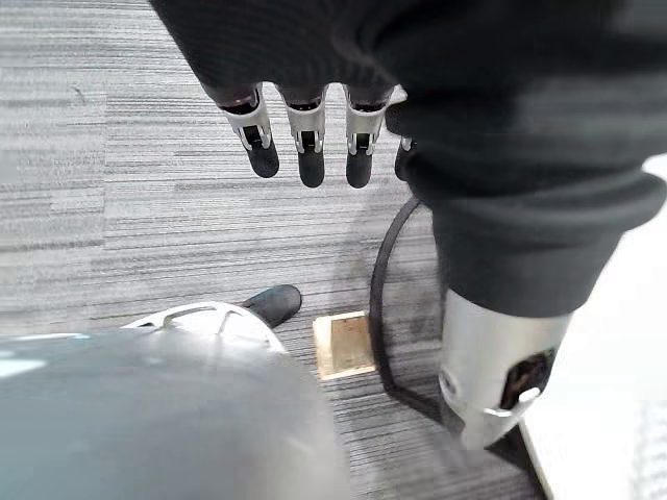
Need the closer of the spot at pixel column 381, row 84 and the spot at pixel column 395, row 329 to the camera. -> the spot at pixel column 381, row 84
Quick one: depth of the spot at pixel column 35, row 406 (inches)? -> 4.3 inches
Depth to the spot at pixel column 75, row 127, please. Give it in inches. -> 23.0 inches
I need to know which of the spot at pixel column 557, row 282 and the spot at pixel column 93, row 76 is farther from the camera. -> the spot at pixel column 93, row 76
